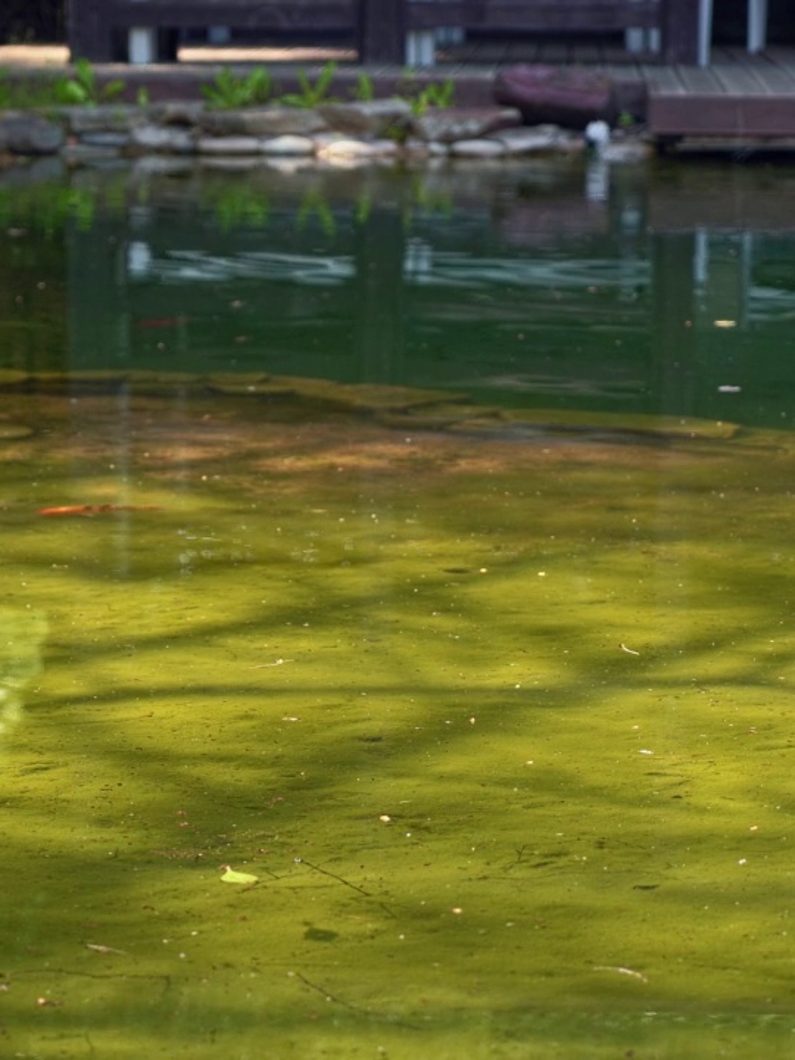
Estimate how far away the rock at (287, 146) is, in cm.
1517.2
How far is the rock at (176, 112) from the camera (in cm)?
1553.9
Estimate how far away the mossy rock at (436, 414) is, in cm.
699.6
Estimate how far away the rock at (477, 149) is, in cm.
1500.0
